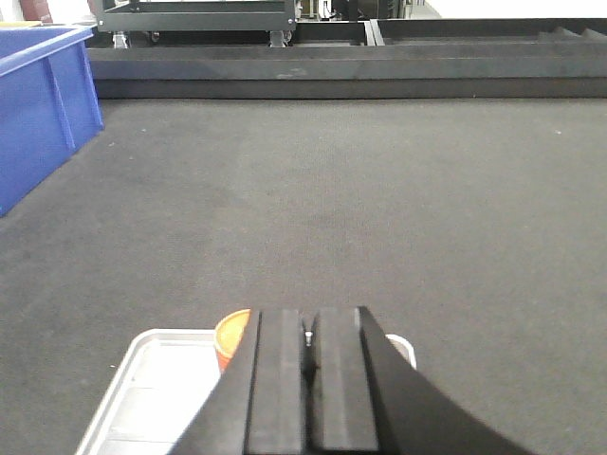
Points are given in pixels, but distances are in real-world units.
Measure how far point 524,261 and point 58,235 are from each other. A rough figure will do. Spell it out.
Five hundred sixteen millimetres.
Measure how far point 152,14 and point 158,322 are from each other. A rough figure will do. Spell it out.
One thousand four hundred sixteen millimetres.
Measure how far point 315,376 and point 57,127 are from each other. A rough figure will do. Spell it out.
Seven hundred twenty-five millimetres.
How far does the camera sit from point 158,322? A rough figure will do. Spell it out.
Four hundred twenty-seven millimetres.
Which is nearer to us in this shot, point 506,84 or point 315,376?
Point 315,376.
